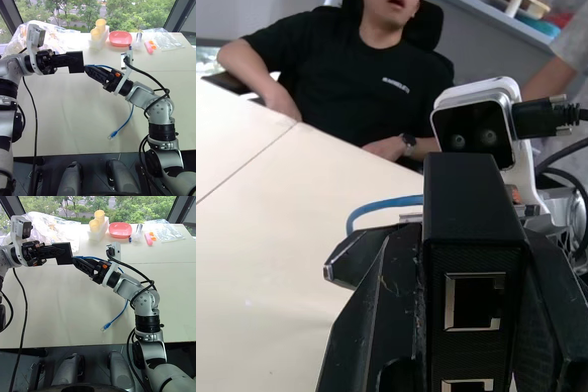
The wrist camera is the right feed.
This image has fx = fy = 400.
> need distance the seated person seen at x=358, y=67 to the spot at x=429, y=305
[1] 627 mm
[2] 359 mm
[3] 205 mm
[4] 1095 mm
4
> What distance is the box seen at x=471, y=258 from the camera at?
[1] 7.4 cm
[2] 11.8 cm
1
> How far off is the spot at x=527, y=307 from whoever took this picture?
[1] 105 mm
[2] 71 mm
2
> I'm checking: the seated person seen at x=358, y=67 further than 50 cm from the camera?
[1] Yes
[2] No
1
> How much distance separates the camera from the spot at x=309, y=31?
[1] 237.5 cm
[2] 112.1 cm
2
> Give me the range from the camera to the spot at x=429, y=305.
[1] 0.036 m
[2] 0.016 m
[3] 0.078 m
3
